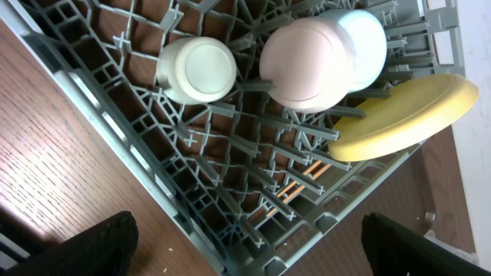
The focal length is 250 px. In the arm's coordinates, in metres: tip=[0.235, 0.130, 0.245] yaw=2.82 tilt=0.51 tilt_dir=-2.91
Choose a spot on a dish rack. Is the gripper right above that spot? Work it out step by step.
Dish rack: pixel (229, 161)
Going straight down, the gripper lands at: (162, 130)
Gap right in the picture ≈ 0.090 m
Gap up in the picture ≈ -0.051 m
Picture right, in the arm's axes = (cos(yaw), sin(yaw)) = (cos(2.82), sin(2.82)) = (-0.949, 0.316)
Picture up, in the arm's axes = (-sin(yaw), cos(yaw)) = (-0.316, -0.949)
Move = gap right × picture right + gap up × picture up = 0.090 × (-0.949, 0.316) + (-0.051) × (-0.316, -0.949) = (-0.069, 0.077) m
New position = tip + move = (0.235, 0.130) + (-0.069, 0.077) = (0.166, 0.207) m
Distance to move = √((-0.069)² + 0.077²) = 0.103 m
Lined up (within 0.02 m)? 0.103 ≥ 0.02, so no
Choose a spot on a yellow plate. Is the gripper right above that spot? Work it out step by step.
Yellow plate: pixel (430, 100)
Going straight down, the gripper lands at: (162, 130)
Gap right in the picture ≈ 0.262 m
Gap up in the picture ≈ 0.041 m
Picture right, in the arm's axes = (cos(yaw), sin(yaw)) = (cos(2.82), sin(2.82)) = (-0.949, 0.316)
Picture up, in the arm's axes = (-sin(yaw), cos(yaw)) = (-0.316, -0.949)
Move = gap right × picture right + gap up × picture up = 0.262 × (-0.949, 0.316) + 0.041 × (-0.316, -0.949) = (-0.262, 0.044) m
New position = tip + move = (0.235, 0.130) + (-0.262, 0.044) = (-0.027, 0.174) m
Distance to move = √((-0.262)² + 0.044²) = 0.266 m
Lined up (within 0.02 m)? 0.266 ≥ 0.02, so no
